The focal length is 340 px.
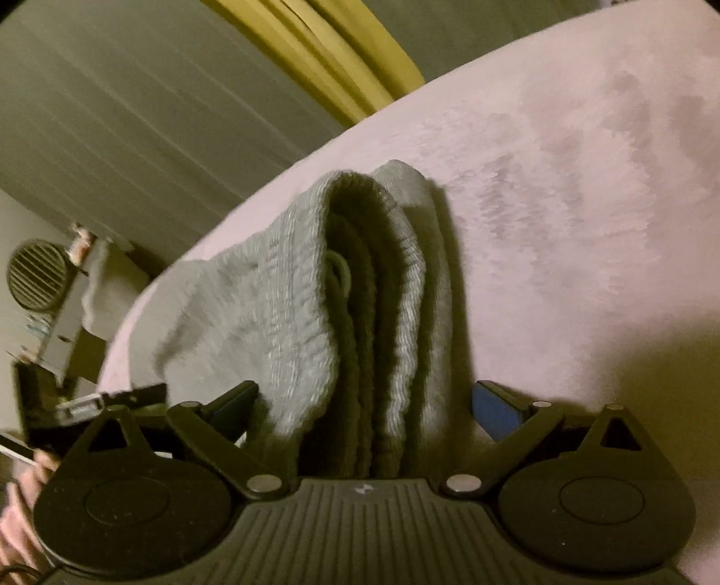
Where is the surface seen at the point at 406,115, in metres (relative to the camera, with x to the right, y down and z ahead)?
(0.043, -0.170, 0.290)

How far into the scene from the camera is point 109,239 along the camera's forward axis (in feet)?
4.611

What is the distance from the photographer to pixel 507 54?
25.2 cm

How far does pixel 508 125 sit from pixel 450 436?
7.78 inches

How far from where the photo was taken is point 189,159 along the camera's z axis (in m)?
1.096

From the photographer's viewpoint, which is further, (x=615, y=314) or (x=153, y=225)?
(x=153, y=225)

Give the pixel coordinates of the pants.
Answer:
(359,306)

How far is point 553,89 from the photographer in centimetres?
18.5

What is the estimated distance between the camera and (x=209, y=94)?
2.944 ft

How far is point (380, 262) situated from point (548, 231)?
83 mm

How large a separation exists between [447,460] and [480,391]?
0.028 metres

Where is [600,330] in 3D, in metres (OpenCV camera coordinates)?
(0.091, 0.014, 0.104)

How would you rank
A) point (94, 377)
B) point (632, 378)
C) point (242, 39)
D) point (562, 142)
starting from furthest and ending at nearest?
point (94, 377), point (242, 39), point (562, 142), point (632, 378)

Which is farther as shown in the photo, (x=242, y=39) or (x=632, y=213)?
(x=242, y=39)

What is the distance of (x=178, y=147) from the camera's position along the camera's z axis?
1050 mm

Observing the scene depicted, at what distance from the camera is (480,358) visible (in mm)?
130

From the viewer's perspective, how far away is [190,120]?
0.969m

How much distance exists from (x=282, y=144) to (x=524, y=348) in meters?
1.148
